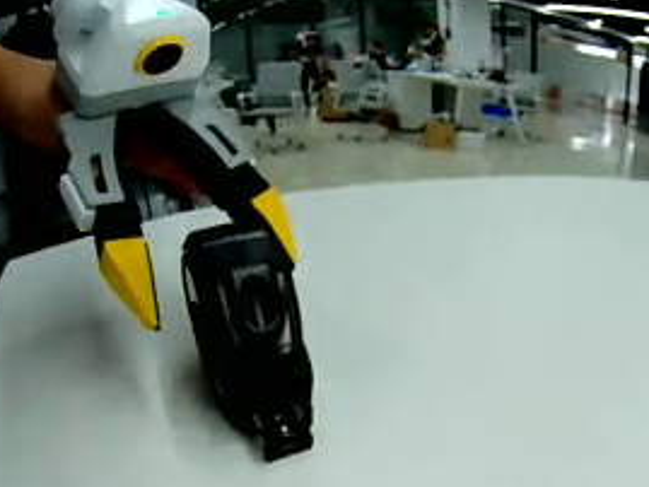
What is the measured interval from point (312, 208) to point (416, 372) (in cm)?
32.7

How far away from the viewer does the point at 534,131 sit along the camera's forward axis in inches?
184.53

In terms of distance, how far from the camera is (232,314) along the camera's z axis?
0.229 meters

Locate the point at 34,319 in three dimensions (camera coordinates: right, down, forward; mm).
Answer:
(-236, 50, 369)

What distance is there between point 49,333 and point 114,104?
18.7 cm

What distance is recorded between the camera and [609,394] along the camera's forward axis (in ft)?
0.830

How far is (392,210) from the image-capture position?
559 millimetres

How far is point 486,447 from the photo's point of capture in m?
0.221

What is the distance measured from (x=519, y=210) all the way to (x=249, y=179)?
377 mm

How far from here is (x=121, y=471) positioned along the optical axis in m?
0.212

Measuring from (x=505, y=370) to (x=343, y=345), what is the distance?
0.100 m

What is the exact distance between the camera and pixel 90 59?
9.39 inches

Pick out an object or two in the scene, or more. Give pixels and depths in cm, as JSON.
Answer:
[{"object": "tape measure", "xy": [252, 336], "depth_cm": 22.7}]

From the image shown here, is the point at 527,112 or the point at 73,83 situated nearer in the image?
the point at 73,83

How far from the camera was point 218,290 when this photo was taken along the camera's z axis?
234mm

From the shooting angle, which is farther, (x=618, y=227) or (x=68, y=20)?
(x=618, y=227)

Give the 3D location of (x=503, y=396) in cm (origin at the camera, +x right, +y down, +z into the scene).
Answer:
(9.9, 7.8, 25.7)

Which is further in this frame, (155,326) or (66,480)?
(155,326)
